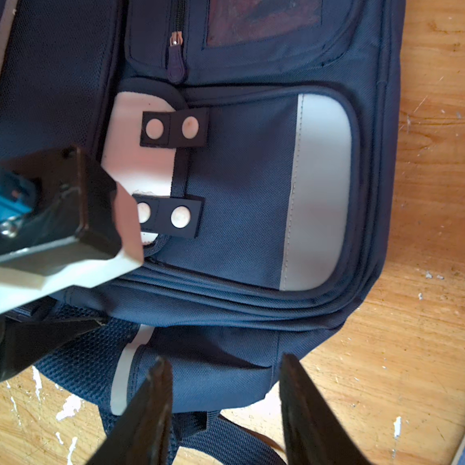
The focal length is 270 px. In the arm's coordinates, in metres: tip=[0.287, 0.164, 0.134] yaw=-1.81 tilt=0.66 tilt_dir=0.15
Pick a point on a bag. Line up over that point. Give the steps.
Bag: at (247, 189)
Spot straight below the gripper: (258, 320)
Offset right in the image ~ -0.004 m
Offset up in the image ~ 0.073 m
Image right, in the arm's axes = (cos(yaw), sin(yaw)) = (cos(-1.81), sin(-1.81)) = (-0.237, -0.972)
Image up, in the arm's axes = (-sin(yaw), cos(yaw)) = (0.972, -0.237)
Move = offset right * image right + offset up * image up = -0.004 * (-0.237, -0.972) + 0.073 * (0.972, -0.237) = (0.072, -0.013) m
Target = tip + move = (0.287, 0.164) + (0.072, -0.013) = (0.359, 0.151) m
Length of the move = sqrt(0.072**2 + (-0.013)**2) = 0.073 m
Lined up already (within 0.02 m)? 0.073 >= 0.02, so no
